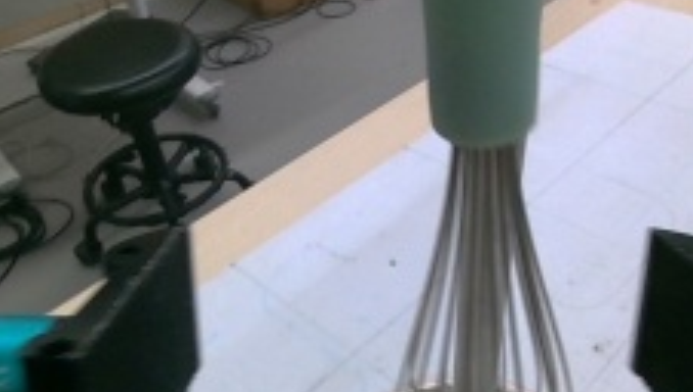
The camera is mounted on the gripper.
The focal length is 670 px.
Query: Quick check: how far is the spot at (x=403, y=148) from the spot at (x=1, y=240)? Use m. Digits only.
Result: 1.30
Query: Quick check: how far is the spot at (x=375, y=387) from the spot at (x=302, y=93)? Use m. Digits only.
Result: 1.62
Query: Quick check: how far is the spot at (x=348, y=271) from the spot at (x=10, y=200)? Use m. Digits only.
Result: 1.41
Query: Assess if the spot at (x=403, y=148) is at a larger distance from the camera than the spot at (x=302, y=93).
Result: No
Query: Where along the depth axis is the spot at (x=375, y=387), counting from the camera? Use m. Digits only.
Result: 0.41
Query: Taking the spot at (x=348, y=271) as the reference, how far behind it is the spot at (x=130, y=225) in depth? Use m. Digits only.
Result: 0.99
Query: Could you estimate how far the spot at (x=1, y=240) is from the camera? Use m. Digits only.
Result: 1.57
